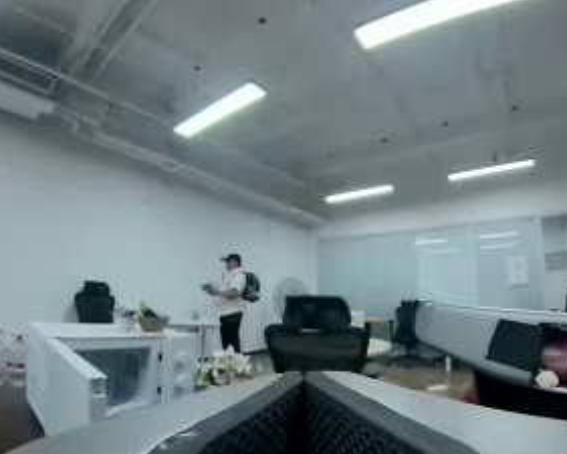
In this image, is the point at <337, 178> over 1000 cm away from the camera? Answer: No.
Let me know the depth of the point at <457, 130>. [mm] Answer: 4435
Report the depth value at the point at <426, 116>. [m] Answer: 4.159
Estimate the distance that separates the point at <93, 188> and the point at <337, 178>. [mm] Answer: 4698
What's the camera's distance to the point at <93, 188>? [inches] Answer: 139.5
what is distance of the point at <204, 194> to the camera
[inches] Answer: 191.7
